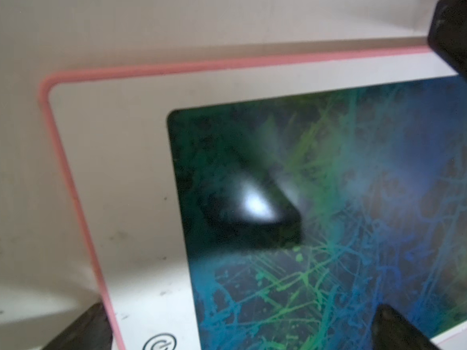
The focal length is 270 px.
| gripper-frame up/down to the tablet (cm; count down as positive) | -3.6 |
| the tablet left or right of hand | right |
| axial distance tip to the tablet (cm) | 2.1 |
